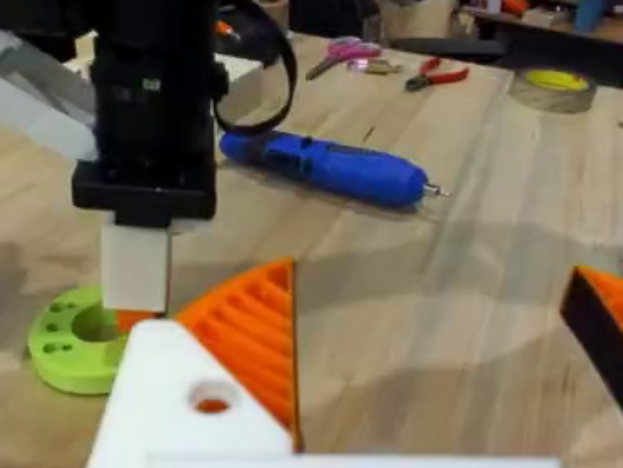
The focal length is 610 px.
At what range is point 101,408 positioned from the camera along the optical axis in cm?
34.4

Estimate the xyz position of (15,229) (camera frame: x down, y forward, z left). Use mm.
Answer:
(-3, 489, 242)

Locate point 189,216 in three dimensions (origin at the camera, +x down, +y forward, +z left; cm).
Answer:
(-0.8, 28.4, 5.7)

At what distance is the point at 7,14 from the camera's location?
239mm

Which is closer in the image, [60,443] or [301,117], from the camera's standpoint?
[60,443]

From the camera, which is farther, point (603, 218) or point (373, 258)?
point (603, 218)

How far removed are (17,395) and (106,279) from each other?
107mm

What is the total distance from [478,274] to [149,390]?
0.391m

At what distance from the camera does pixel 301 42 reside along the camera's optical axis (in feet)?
3.227

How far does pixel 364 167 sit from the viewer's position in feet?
1.776

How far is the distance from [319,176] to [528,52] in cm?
213.3

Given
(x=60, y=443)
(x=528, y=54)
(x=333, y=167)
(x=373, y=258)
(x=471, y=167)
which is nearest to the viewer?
(x=60, y=443)

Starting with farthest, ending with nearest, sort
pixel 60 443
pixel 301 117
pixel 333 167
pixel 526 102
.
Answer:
pixel 526 102 > pixel 301 117 > pixel 333 167 > pixel 60 443

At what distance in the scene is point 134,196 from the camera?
27.5 centimetres

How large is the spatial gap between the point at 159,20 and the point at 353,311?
0.249 m

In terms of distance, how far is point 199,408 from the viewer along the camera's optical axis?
0.436 feet

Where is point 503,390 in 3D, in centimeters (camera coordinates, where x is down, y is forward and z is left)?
(9.7, 38.2, -11.9)

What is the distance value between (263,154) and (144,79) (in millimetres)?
312

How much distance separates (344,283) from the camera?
461 millimetres

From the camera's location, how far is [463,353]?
1.336 feet

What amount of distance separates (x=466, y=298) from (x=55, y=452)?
29.6 centimetres

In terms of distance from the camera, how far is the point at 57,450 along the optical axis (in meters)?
0.320
